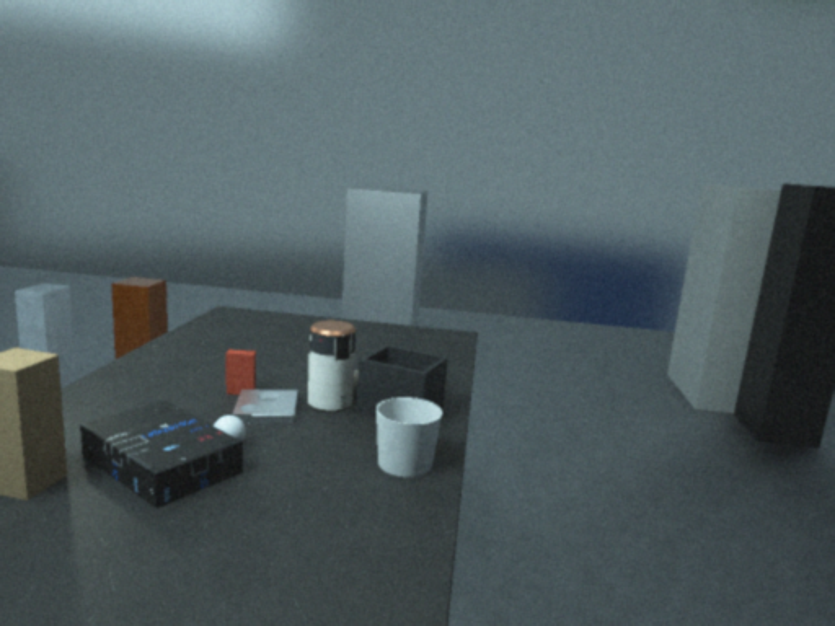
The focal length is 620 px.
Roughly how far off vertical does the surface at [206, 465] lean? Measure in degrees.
1°.
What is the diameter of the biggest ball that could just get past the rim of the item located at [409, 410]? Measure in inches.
3.0 inches.
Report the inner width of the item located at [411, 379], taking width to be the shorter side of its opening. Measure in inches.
2.9 inches.
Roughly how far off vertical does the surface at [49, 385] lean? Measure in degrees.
0°.
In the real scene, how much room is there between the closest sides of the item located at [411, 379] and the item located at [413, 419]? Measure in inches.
2.5 inches.
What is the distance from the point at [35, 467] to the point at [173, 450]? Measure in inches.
5.3 inches.
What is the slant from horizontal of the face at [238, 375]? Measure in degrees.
90°.
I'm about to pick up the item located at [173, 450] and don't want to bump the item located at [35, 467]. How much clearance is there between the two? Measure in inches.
1.2 inches.
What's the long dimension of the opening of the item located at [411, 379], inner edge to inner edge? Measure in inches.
3.5 inches.
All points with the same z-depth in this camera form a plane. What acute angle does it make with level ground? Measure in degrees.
76°.
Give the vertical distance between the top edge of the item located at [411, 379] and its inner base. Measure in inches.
3.0 inches.
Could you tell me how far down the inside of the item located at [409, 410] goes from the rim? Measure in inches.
2.6 inches.
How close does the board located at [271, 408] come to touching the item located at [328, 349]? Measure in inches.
0.7 inches.
